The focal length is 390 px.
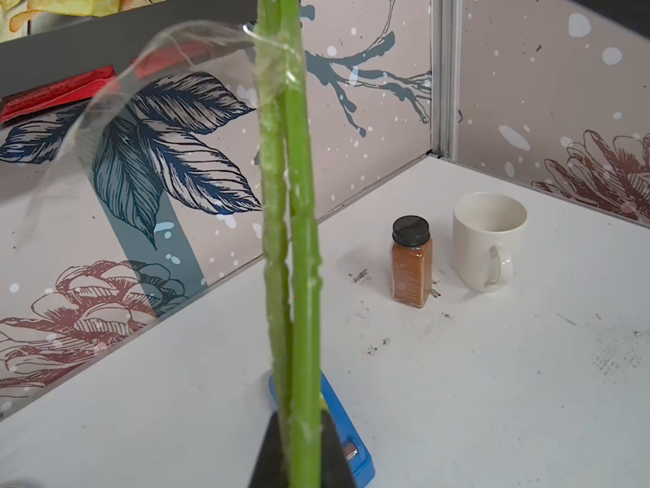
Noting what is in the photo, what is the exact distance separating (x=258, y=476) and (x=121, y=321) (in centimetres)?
57.1

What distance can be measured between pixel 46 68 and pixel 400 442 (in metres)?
0.432

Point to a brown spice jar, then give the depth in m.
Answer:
(411, 262), 0.476 m

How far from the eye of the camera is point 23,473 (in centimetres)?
41.4

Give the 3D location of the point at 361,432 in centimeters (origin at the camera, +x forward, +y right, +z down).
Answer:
(40.9, 3.4, 17.4)

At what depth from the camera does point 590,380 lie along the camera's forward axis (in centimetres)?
42.3

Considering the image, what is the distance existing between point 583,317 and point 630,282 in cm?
8.9

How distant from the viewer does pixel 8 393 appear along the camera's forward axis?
1.638 feet

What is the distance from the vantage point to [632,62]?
1.794ft

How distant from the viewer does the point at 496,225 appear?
1.686ft

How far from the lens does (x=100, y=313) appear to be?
0.541m

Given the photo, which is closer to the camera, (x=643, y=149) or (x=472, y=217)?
(x=472, y=217)

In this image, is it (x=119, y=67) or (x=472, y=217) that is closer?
(x=119, y=67)

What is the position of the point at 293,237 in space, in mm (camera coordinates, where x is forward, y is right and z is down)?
(71, -6, -1)

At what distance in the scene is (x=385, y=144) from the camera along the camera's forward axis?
0.779 meters

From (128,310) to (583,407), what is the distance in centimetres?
56.5

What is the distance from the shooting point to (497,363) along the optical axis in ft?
1.472

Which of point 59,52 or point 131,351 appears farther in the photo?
point 131,351
